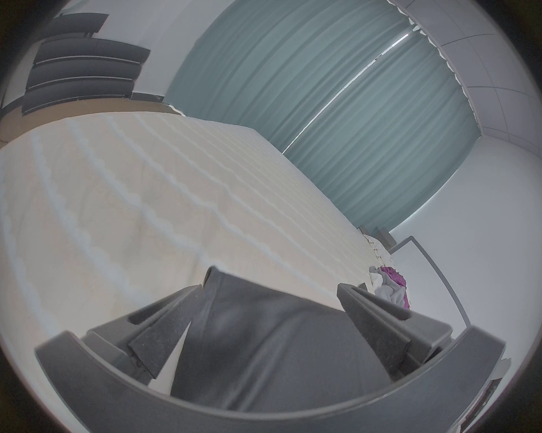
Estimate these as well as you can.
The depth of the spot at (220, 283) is 5.8in.
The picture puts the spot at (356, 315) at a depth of 2.6in.
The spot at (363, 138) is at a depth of 48.5in.
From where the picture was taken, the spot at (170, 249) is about 5.5in away.
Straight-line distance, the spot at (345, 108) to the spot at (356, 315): 66.3in.
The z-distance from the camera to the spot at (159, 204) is 6.4in.
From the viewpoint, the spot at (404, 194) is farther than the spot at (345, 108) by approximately 11.7in.
